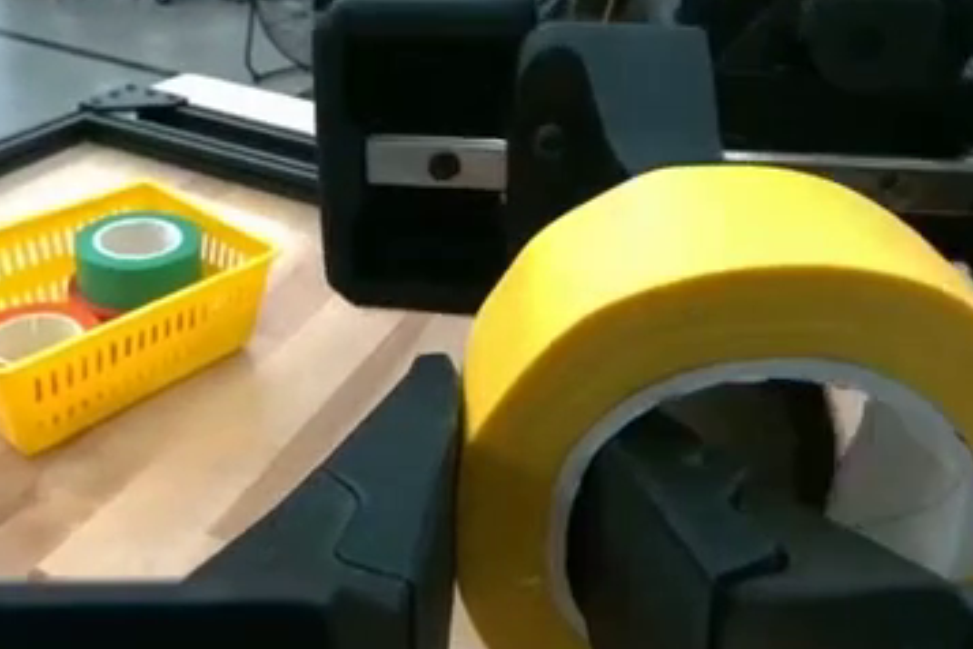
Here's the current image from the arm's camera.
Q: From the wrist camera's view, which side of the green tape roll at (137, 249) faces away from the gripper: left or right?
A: left
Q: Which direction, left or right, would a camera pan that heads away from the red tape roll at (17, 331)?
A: right
